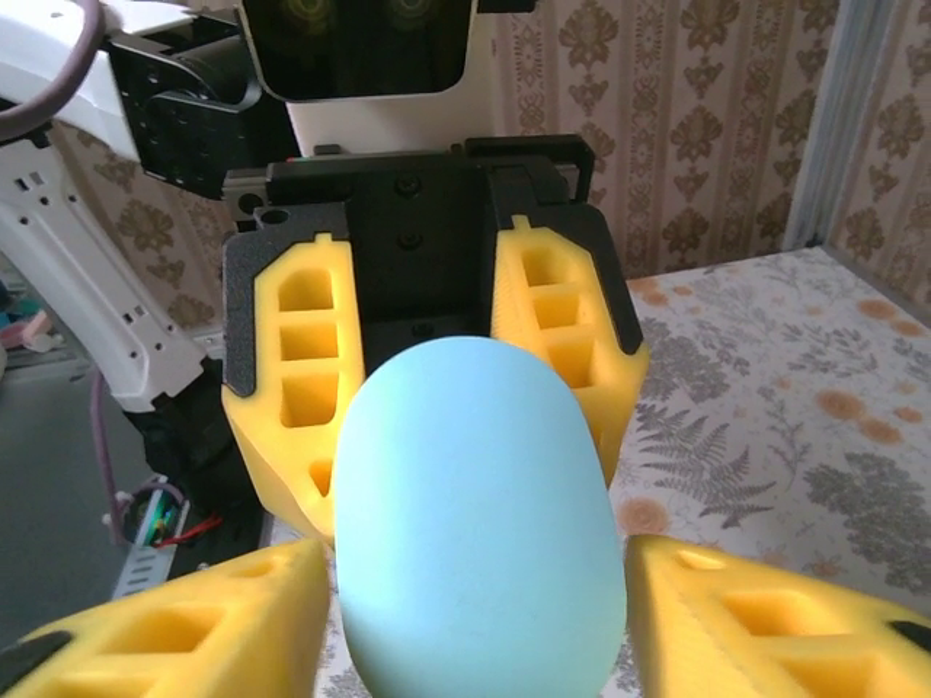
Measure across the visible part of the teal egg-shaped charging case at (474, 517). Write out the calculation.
True size ≈ 4.0 cm
Opposite edges: (336, 517), (613, 517)
Size in pixels = 613 − 336 = 277 px
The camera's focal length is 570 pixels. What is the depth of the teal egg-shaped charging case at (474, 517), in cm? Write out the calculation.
Distance from the camera = focal length × true size / size in pixels = 570 × 4.0 / 277 = 8.2 cm
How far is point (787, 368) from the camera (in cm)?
59.0
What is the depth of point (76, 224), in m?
0.384
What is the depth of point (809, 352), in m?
0.604
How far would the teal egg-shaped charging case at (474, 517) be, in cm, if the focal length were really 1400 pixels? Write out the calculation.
Distance from the camera = focal length × true size / size in pixels = 1400 × 4.0 / 277 = 20.2 cm
